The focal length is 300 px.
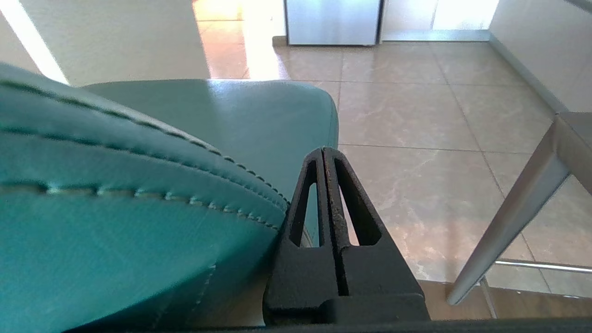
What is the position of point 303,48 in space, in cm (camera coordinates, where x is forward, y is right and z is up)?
(226.8, 4.1, 90.9)

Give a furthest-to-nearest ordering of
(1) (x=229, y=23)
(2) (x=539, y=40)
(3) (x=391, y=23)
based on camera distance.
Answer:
(1) (x=229, y=23)
(3) (x=391, y=23)
(2) (x=539, y=40)

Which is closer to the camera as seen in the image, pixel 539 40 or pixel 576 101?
pixel 576 101

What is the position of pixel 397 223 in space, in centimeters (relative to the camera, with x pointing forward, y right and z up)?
(104.0, 34.7, -19.4)

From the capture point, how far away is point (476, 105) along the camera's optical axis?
1.566 meters

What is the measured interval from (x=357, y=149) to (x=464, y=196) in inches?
18.43

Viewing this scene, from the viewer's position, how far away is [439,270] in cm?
90.2

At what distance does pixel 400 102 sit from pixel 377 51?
28.15 inches

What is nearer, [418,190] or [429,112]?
[418,190]

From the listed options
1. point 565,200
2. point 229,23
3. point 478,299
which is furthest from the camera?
point 229,23

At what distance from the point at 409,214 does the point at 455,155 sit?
42.9 centimetres

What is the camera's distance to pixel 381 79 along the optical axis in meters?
1.826

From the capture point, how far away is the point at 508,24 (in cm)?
202.9

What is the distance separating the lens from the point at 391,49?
2146 mm

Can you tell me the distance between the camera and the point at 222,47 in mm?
2345

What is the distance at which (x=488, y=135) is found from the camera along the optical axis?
1.379m

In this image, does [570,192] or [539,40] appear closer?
[570,192]

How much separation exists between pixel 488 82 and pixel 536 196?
1611 millimetres

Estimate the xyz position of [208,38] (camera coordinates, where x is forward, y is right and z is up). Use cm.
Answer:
(251.5, -75.9, 110.2)

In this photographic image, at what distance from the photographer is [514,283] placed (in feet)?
2.787

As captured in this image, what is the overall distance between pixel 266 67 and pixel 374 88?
74.9 cm

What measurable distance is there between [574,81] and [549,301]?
1171mm

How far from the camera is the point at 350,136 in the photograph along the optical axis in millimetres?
1413
